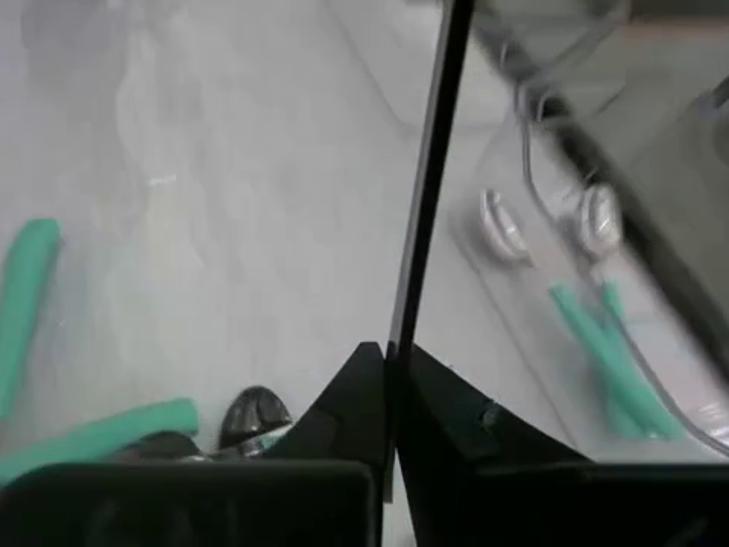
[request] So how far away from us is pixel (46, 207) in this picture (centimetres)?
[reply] 27.1 centimetres
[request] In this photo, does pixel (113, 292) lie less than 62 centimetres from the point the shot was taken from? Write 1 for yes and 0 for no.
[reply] 1
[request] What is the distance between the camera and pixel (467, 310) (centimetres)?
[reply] 32.4 centimetres
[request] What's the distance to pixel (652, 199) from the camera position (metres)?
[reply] 0.414 metres
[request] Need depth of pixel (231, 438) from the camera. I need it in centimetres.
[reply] 22.9 centimetres
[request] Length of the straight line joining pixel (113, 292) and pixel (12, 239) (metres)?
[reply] 0.062 metres
